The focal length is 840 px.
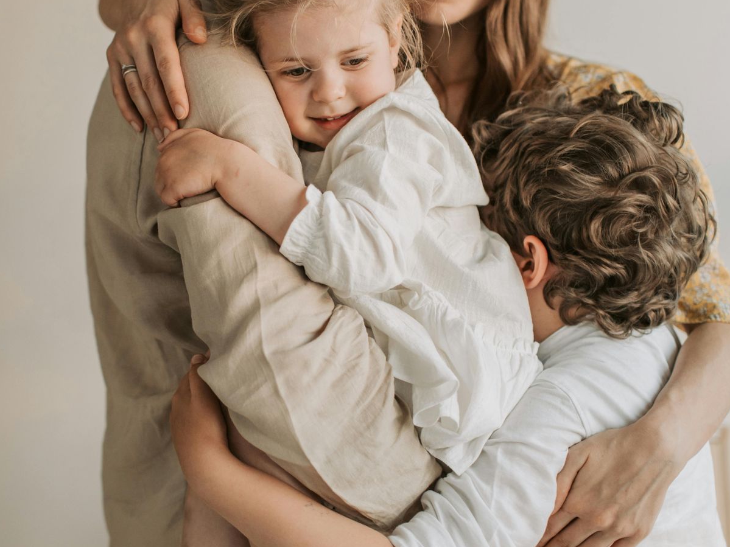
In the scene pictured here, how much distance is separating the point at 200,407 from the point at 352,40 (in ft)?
1.69

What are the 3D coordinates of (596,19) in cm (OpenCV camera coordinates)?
(61, -67, 225)

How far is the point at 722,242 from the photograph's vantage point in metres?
2.34

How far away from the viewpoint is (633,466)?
3.70 feet

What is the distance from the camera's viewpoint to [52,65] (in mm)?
2468

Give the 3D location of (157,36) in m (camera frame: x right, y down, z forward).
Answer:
(-0.27, -0.31, 1.09)

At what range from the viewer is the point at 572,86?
156 cm

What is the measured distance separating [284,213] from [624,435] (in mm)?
553

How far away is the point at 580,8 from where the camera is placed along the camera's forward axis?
2251mm

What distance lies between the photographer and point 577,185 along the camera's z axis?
3.85 ft

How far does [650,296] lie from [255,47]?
650mm

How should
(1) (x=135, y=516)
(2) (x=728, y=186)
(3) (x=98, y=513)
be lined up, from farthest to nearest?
(3) (x=98, y=513) → (2) (x=728, y=186) → (1) (x=135, y=516)

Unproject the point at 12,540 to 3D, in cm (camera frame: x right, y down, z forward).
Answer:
(-120, 91, 282)

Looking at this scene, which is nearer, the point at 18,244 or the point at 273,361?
the point at 273,361

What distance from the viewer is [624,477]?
1.12 m

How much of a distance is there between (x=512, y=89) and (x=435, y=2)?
22 centimetres

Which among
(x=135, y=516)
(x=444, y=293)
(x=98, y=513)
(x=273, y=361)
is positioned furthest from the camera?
(x=98, y=513)

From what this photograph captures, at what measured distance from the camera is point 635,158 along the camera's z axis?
3.91ft

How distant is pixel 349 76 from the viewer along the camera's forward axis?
44.1 inches

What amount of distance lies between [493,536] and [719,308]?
0.65 m

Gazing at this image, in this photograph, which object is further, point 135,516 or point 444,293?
point 135,516

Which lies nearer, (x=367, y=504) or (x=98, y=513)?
(x=367, y=504)

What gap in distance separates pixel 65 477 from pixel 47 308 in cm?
58
